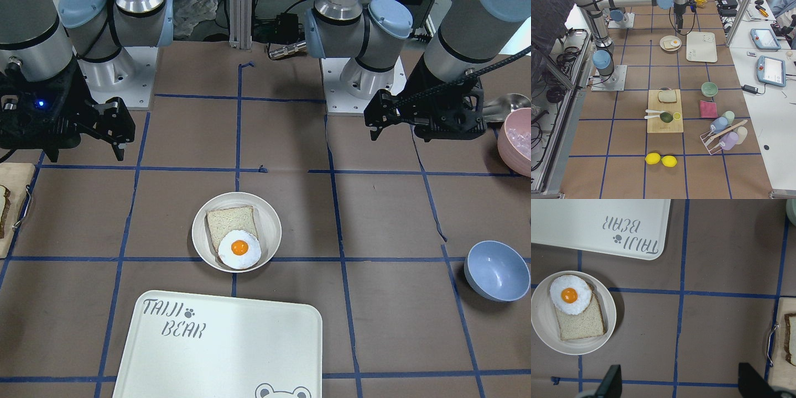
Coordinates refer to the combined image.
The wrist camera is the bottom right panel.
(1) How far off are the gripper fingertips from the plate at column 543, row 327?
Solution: 420mm
